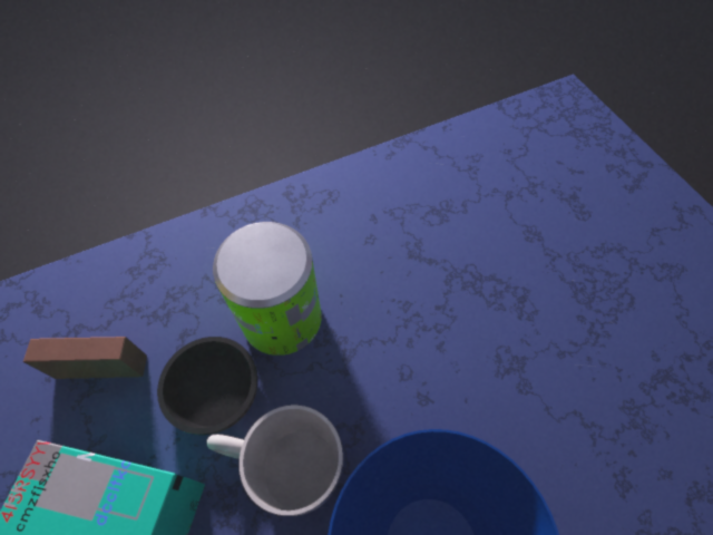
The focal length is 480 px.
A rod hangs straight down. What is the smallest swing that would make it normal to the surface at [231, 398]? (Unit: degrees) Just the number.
0
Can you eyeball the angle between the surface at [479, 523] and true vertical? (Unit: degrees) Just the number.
43
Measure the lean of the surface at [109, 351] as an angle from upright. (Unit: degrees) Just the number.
90
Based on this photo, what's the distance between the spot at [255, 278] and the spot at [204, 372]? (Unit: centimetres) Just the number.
12.8
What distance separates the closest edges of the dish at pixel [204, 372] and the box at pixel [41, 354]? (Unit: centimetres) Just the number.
2.6
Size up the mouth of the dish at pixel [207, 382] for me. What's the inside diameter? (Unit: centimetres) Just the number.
7.2
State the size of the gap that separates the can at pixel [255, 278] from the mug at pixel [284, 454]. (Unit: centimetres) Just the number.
6.1
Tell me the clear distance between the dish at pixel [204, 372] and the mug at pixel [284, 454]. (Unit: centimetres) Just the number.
0.8
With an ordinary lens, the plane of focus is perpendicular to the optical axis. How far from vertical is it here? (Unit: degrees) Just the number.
60
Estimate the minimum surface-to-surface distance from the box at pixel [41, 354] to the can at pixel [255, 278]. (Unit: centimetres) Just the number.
8.7
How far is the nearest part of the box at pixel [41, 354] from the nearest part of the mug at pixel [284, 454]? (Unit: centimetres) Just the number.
9.7
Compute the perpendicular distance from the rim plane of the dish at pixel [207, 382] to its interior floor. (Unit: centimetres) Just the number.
2.1
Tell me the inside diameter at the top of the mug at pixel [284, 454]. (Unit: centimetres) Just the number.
6.6
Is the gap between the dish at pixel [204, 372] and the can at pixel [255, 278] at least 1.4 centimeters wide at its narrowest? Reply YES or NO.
NO
